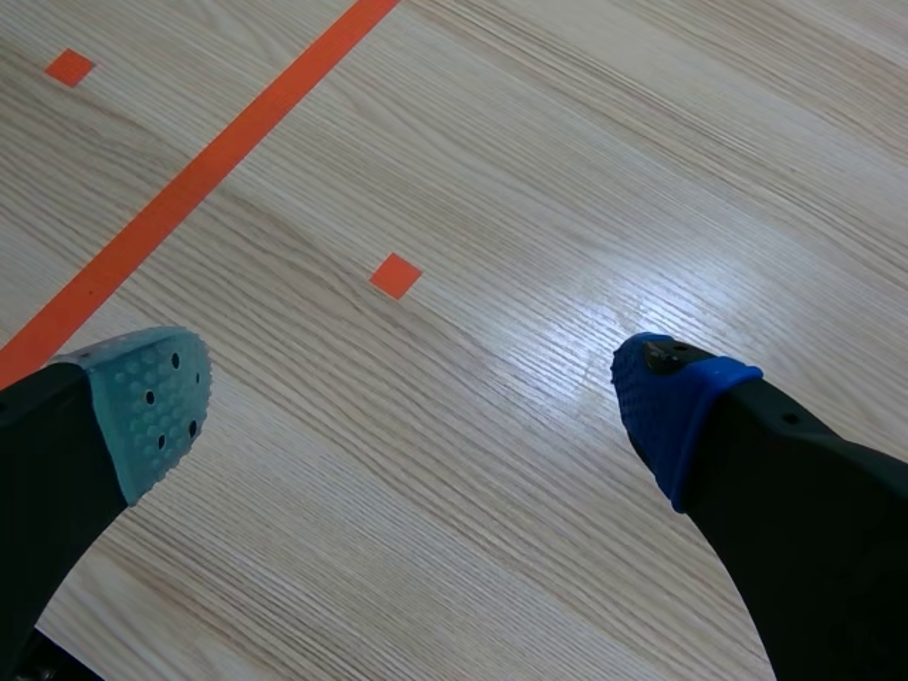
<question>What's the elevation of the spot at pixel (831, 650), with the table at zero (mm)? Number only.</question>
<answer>192</answer>
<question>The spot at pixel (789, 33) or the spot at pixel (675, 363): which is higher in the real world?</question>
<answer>spot at pixel (675, 363)</answer>
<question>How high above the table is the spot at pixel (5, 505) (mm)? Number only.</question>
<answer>187</answer>
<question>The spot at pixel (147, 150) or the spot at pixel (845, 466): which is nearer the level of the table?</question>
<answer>spot at pixel (147, 150)</answer>
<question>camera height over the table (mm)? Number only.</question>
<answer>264</answer>
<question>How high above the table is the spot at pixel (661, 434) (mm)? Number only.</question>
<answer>165</answer>
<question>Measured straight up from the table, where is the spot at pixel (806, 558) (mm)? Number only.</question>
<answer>192</answer>
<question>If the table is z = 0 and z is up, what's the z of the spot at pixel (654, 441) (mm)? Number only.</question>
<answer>162</answer>
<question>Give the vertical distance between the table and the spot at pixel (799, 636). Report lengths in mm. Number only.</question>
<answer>186</answer>
